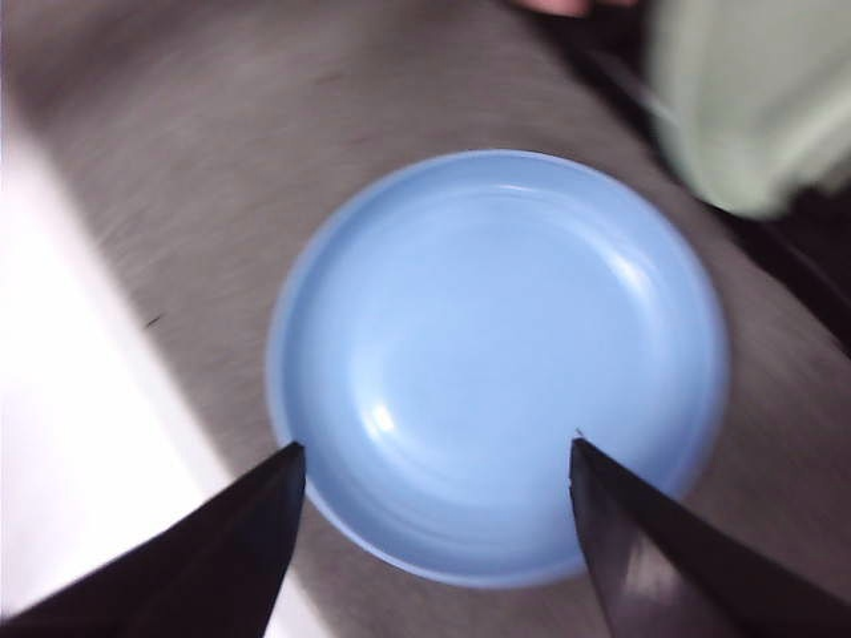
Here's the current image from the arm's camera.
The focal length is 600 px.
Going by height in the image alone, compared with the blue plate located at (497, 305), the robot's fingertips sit lower.
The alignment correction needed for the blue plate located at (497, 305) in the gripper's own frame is 3.0 centimeters right and 2.8 centimeters down.
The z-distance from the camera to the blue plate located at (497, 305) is 29.2 centimeters.
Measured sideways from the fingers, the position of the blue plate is 3.0 centimeters right.
